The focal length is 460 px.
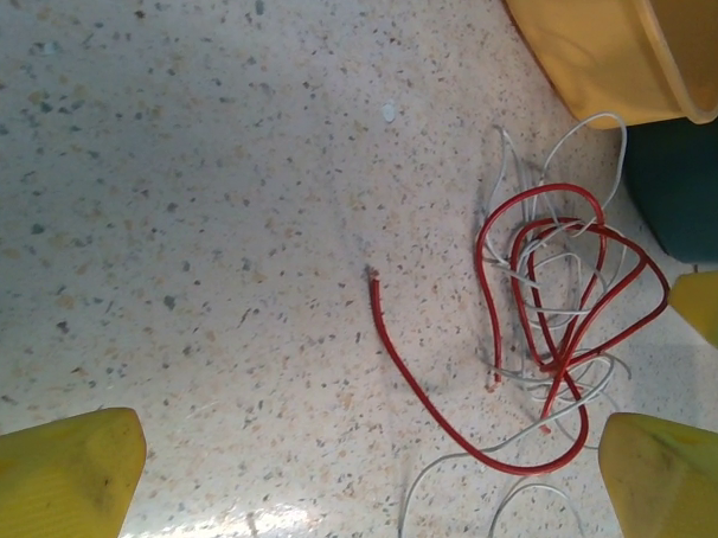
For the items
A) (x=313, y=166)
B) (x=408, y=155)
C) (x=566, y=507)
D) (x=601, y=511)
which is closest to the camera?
(x=313, y=166)

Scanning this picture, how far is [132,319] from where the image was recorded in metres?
0.133

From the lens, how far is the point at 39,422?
11.9cm

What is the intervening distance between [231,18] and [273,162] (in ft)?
0.160

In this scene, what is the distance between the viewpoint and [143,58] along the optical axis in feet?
0.445

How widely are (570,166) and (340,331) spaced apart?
19.5 cm

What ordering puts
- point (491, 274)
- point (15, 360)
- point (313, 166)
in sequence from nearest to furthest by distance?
point (15, 360)
point (313, 166)
point (491, 274)

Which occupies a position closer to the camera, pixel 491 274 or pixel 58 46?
pixel 58 46

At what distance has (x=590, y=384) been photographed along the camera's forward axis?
293mm

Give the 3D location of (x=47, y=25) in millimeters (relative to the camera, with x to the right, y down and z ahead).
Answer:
(-82, -65, 122)

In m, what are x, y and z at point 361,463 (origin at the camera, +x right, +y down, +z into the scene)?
(0.001, 0.077, 0.181)

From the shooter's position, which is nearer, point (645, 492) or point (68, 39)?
point (645, 492)

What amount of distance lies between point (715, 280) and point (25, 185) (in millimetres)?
245

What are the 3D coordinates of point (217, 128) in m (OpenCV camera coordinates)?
(-0.046, -0.045, 0.149)

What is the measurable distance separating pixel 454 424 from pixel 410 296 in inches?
2.61

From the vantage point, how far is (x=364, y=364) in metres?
0.183

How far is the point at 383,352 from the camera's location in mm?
189

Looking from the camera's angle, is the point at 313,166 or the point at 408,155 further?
the point at 408,155

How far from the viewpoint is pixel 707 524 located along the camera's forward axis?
6.5 cm

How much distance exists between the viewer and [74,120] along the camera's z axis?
12.5cm

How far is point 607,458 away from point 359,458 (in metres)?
0.108

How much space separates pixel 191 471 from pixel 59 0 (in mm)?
139

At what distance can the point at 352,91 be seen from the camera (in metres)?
0.182
